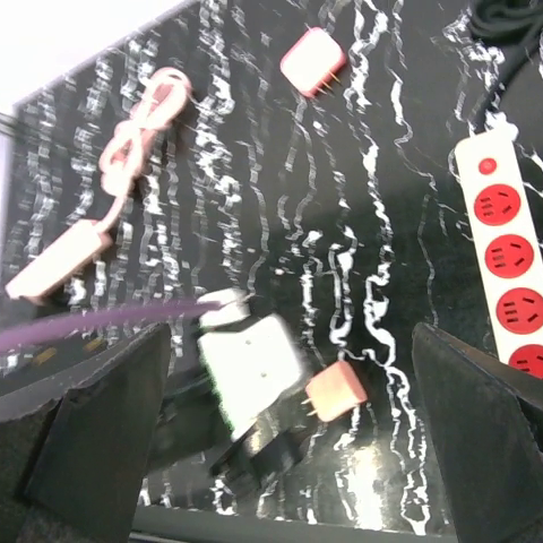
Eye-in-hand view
Suppose someone mistakenly exchanged the positions of the small cube at (317, 57) and the white power strip at (523, 313). Would the small cube at (317, 57) end up on the left or right of the white power strip at (523, 313) from this camera's view?
(a) left (b) right
(b)
To switch this shot from landscape to portrait, suppose you rotate it a quarter turn to the left, counterclockwise. Would the small cube at (317, 57) then sit above or below the white power strip at (523, 313)?
(a) below (b) above
(a)
